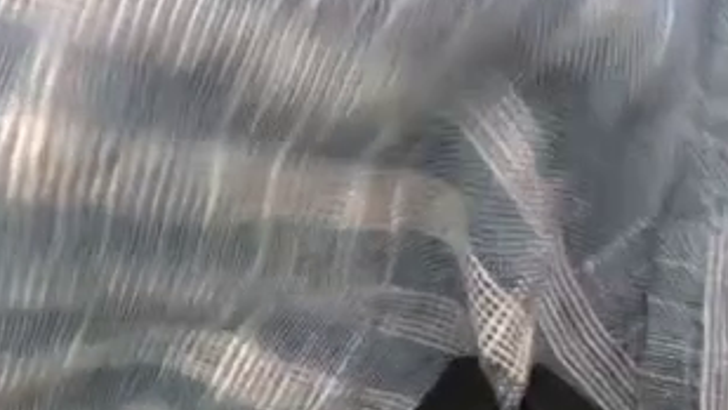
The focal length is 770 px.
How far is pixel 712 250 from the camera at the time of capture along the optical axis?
0.343 feet

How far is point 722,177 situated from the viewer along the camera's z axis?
0.106 m

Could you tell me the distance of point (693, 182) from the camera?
10.7cm

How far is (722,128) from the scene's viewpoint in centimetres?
10.6

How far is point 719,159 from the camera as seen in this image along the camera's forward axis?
0.348ft

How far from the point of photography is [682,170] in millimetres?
107

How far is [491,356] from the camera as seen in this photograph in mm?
104

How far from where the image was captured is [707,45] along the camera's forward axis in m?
0.106

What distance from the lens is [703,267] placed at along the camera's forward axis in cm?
10.4
